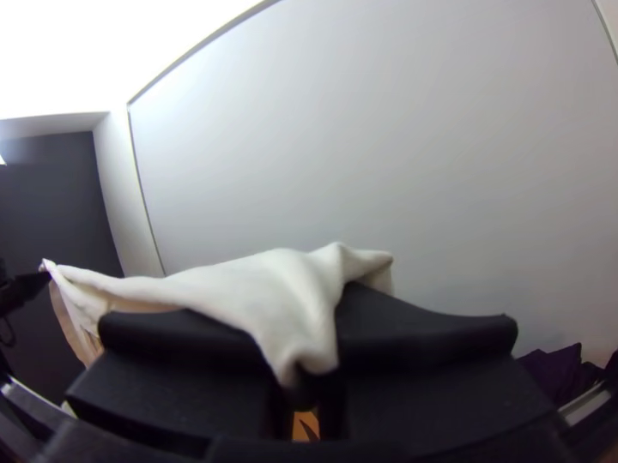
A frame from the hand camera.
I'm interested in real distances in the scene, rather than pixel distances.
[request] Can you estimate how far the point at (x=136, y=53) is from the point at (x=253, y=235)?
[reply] 1038 mm
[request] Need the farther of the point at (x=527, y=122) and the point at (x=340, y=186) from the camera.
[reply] The point at (x=340, y=186)
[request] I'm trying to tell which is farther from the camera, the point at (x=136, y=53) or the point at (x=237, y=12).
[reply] The point at (x=136, y=53)
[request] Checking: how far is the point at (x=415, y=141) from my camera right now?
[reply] 663 mm
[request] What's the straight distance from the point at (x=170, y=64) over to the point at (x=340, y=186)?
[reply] 838 mm
